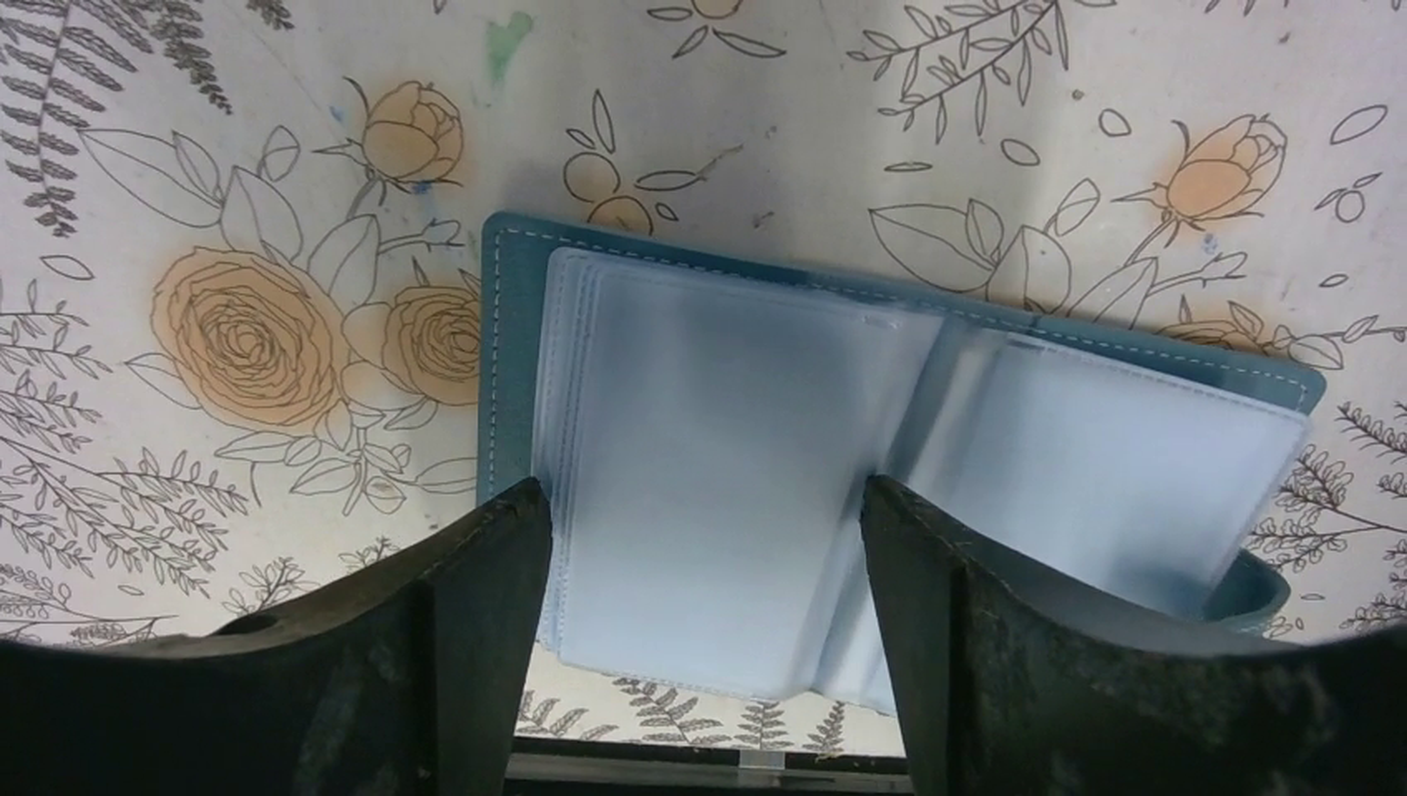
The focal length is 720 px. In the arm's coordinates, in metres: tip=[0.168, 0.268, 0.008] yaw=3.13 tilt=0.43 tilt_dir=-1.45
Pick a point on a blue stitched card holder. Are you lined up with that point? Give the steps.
Blue stitched card holder: at (710, 382)
Where the gripper would land: (706, 494)
Gap right in the picture ≈ 0.001 m
Gap up in the picture ≈ 0.026 m
Picture right, in the arm's axes = (cos(yaw), sin(yaw)) = (cos(3.13), sin(3.13)) = (-1.000, 0.012)
Picture up, in the arm's axes = (-sin(yaw), cos(yaw)) = (-0.012, -1.000)
Move = gap right × picture right + gap up × picture up = 0.001 × (-1.000, 0.012) + 0.026 × (-0.012, -1.000) = (-0.001, -0.026) m
Goal = tip + move = (0.168, 0.268) + (-0.001, -0.026) = (0.167, 0.242) m
Distance to move = √((-0.001)² + (-0.026)²) = 0.026 m
Lined up (within 0.02 m)? 0.026 ≥ 0.02, so no
